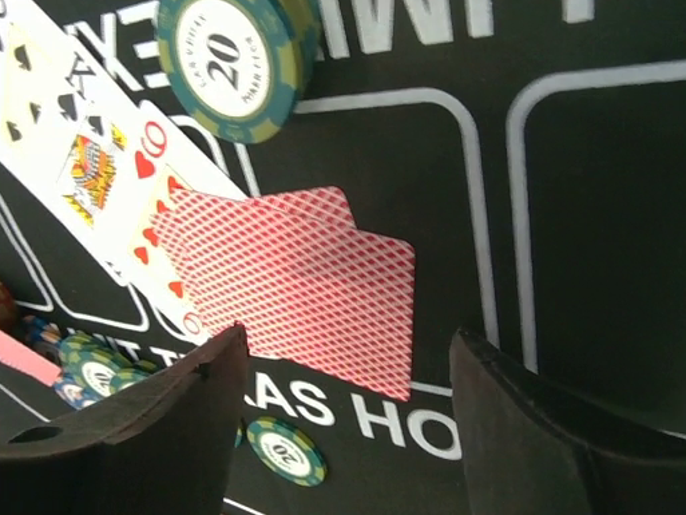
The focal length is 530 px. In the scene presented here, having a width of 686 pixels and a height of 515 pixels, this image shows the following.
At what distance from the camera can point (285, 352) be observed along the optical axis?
19.5 cm

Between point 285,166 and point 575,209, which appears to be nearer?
point 575,209

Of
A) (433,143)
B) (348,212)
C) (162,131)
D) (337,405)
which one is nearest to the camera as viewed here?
(433,143)

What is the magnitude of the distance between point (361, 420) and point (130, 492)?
0.129 metres

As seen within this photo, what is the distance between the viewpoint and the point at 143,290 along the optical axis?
223mm

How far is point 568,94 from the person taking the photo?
103 mm

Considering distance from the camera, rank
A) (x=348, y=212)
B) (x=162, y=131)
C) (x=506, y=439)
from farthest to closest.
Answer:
(x=162, y=131)
(x=348, y=212)
(x=506, y=439)

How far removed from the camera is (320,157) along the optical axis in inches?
5.56

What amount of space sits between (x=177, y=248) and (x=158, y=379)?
0.098 metres

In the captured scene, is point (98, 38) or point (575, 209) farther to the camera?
point (98, 38)

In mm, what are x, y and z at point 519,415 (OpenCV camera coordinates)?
(30, 27, 89)

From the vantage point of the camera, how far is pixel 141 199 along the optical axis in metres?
0.190

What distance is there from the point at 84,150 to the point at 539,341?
0.550 feet

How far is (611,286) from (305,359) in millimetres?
109

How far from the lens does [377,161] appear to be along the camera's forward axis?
0.133 meters

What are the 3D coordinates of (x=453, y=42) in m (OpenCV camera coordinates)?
(0.023, -0.044, 0.109)

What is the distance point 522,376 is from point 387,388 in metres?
0.078

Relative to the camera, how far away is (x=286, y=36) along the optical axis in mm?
110

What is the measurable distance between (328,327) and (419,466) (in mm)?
65

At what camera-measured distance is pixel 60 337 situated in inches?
11.39

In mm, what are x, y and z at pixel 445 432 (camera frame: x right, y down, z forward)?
(35, 59, 174)

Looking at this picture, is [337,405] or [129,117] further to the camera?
[337,405]

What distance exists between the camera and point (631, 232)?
0.361ft
